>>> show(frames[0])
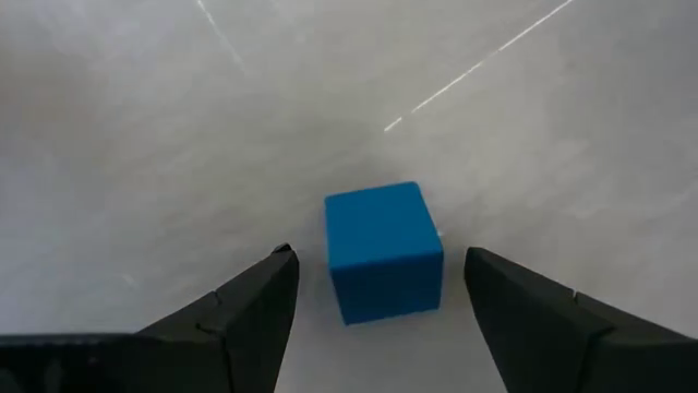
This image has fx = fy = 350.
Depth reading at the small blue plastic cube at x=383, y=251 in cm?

9.8 centimetres

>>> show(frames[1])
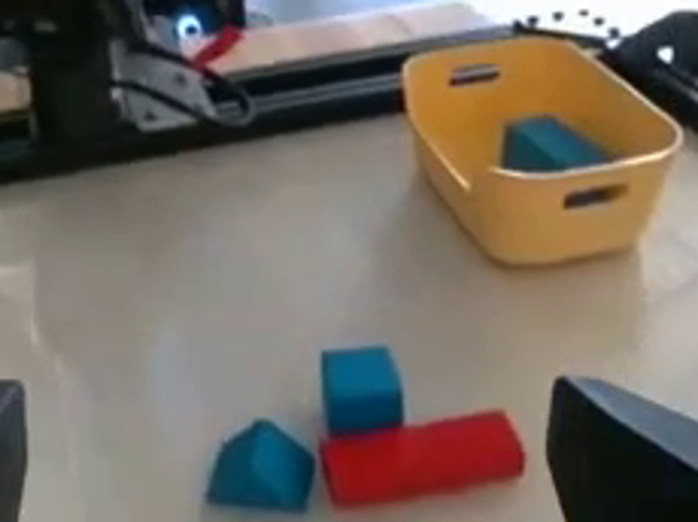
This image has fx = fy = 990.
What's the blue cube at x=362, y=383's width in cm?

3.1 centimetres

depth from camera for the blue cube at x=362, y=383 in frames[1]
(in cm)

39.1 centimetres

